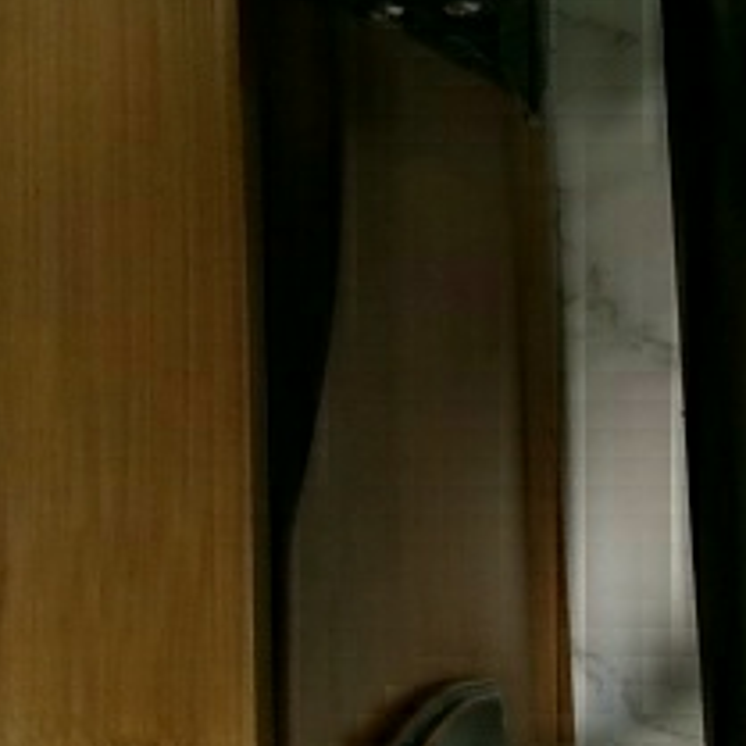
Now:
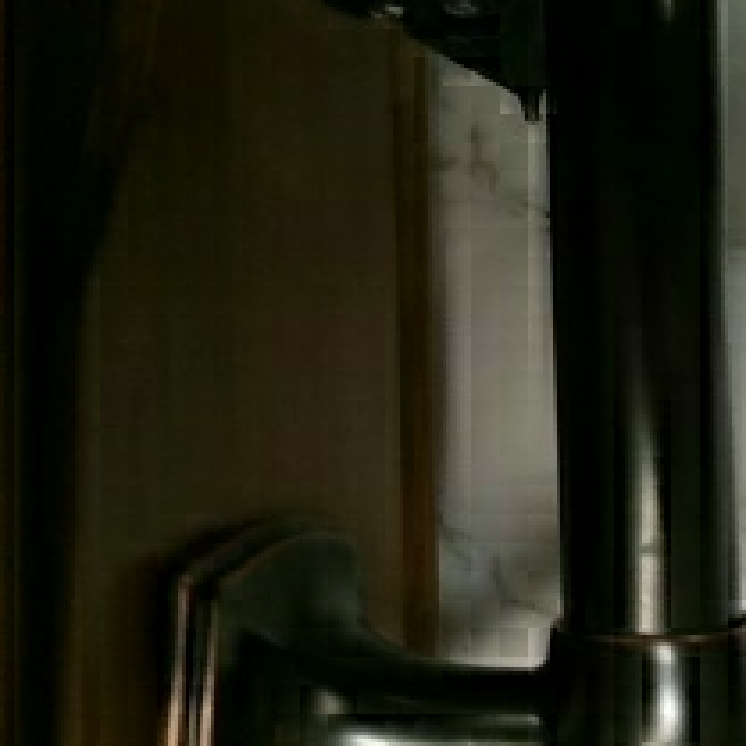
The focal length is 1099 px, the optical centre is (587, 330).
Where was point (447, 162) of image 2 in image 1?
[569, 298]
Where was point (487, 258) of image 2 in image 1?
[609, 391]
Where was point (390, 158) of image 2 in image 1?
[523, 310]
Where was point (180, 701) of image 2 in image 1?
out of view
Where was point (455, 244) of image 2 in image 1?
[578, 378]
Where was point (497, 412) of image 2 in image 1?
[623, 539]
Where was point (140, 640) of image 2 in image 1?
out of view
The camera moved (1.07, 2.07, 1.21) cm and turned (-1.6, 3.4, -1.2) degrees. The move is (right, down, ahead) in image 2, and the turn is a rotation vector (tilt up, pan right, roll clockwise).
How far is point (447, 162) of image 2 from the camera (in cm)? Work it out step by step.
In image 1: (569, 298)
Lens distortion: small
Without the rotation = (569, 298) rotated by (1.6, -3.4, 1.2) degrees = (505, 266)
Shift in y = 266 - 162 = 104 px
Pixels from centre = 266 - 330 = -64 px
Depth = (focal length × move down - pixels from centre × move ahead) / shift = (1099 × 2.07 - (-64) × 1.21) / 104 = (2274.93 - (-77.44)) / 104 = 2352.37 / 104 = 22.6 cm
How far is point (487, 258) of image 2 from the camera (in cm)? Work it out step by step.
In image 1: (609, 391)
Lens distortion: small
Without the rotation = (609, 391) rotated by (1.6, -3.4, 1.2) degrees = (543, 360)
Shift in y = 360 - 258 = 102 px
Pixels from centre = 360 - 330 = 30 px
Depth = (focal length × move down - pixels from centre × move ahead) / shift = (1099 × 2.07 - 30 × 1.21) / 102 = (2274.93 - 36.3) / 102 = 2238.63 / 102 = 21.9 cm
